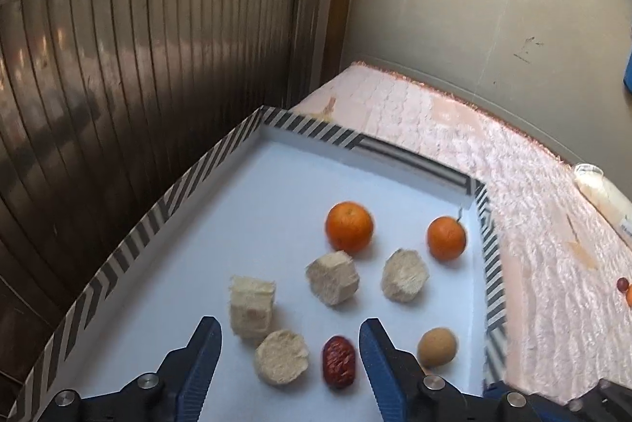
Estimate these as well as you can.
If each object's y is its pixel distance from the top edge of the image, which is farther from zero, the tan round fruit located at (436, 347) or the ribbed metal shutter?
[1] the tan round fruit [2] the ribbed metal shutter
1
Poking the ribbed metal shutter so it drifts toward the dark red date: left or right side, as the camera sees it?
[1] left [2] right
1
Wedging a spacer between the dark red date and the tan round fruit located at (436, 347), should it be placed just left or right of the tan round fruit located at (436, 347) in the image?
[1] right [2] left
2
Which side should I shove the ribbed metal shutter from, right or left, so it slides out of the frame across the closer side edge?
[1] right [2] left
1
Reading the photo left to right like a line of English text, do you come to the tan round fruit located at (436, 347) after or before the photo's centre?
[1] before [2] after
2
Printing this photo line by line beginning at the top, would the squarish pale block located at (251, 306) start printing earlier than the ribbed metal shutter?
[1] no [2] yes
1
